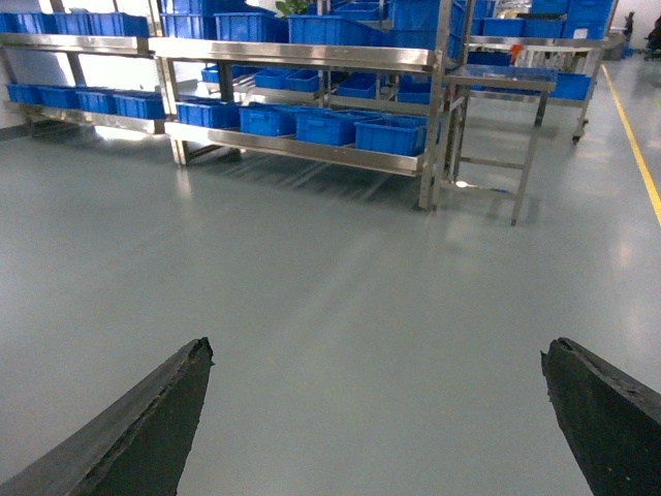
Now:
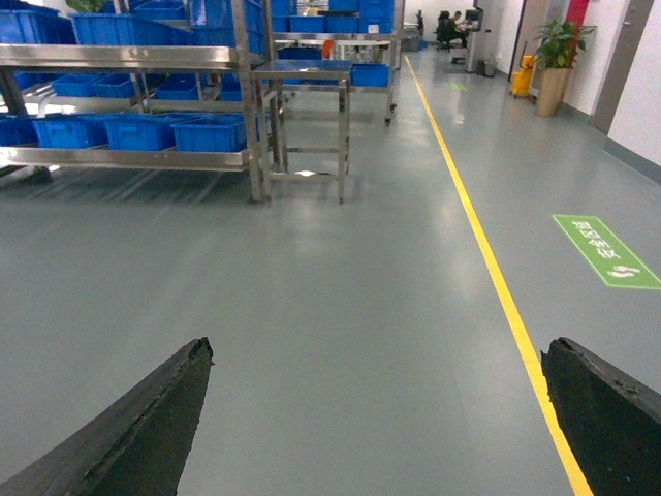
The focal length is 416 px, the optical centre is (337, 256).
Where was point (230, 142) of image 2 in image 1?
[409, 145]
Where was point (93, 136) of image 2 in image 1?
[284, 126]
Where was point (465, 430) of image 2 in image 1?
out of view
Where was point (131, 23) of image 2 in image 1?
[339, 24]
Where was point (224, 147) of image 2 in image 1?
[402, 150]
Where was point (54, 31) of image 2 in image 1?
[272, 31]
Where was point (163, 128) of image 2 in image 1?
[347, 125]
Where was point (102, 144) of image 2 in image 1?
[290, 134]
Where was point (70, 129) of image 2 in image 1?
[267, 118]
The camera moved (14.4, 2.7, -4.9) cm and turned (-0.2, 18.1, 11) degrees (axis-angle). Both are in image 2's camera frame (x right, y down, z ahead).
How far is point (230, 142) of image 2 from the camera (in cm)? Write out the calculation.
In image 1: (409, 145)
Lens distortion: small
With the camera's turn undone = (409, 145) rotated by (0.2, -18.1, -11) degrees = (254, 144)
Shift in x = 254 - 230 = 24 px
Pixels from centre = 254 - 337 = -83 px
Depth = (focal length * move right - pixels from centre * move ahead) / shift = (416 * 14.4 - (-83) * (-4.9)) / 24 = (5990.4 - 406.7) / 24 = 5583.7 / 24 = 232.7 cm
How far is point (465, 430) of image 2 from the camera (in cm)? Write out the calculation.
In image 1: out of view, so can't triangulate
Estimated depth: about 122.0 cm
